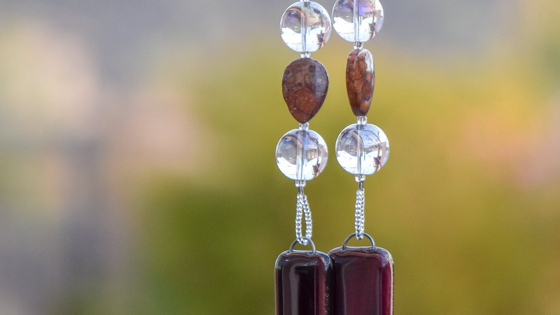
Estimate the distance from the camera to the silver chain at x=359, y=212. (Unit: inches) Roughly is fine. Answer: 12 inches
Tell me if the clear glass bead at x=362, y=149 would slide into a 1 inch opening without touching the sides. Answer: yes
